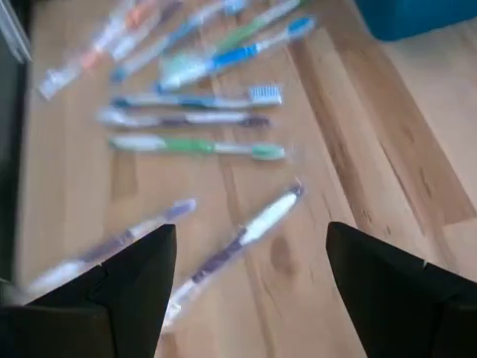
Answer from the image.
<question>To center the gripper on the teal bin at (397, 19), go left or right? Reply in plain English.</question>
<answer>The lateral correction needed for the teal bin is to the right.</answer>
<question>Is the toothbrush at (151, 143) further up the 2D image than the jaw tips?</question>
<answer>Yep.</answer>
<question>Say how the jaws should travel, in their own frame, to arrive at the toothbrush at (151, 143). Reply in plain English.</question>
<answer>In the end effector's own frame, reaching the toothbrush at (151, 143) takes a move of 3.4in left, 1.0in down and 8.6in forward.</answer>
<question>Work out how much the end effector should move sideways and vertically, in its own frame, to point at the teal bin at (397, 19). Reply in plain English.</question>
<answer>The sideways and vertical offset from the gripper's axis to the teal bin at (397, 19) is 5.6in right and 3.5in up.</answer>
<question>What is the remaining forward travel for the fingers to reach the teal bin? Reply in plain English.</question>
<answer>The approach depth from the fingertips to the teal bin is about 8.7in.</answer>
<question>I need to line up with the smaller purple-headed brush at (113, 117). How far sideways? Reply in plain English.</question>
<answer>In the left-right direction, the smaller purple-headed brush at (113, 117) is displaced from the claw by 5.3in left.</answer>
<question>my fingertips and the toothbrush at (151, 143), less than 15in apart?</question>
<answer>Yep.</answer>
